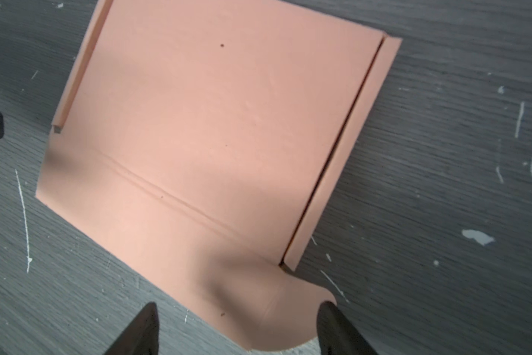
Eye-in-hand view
Could you work out the full three-part move from my fingertips to the box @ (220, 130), in m?

left by 0.008 m, up by 0.050 m, forward by 0.052 m

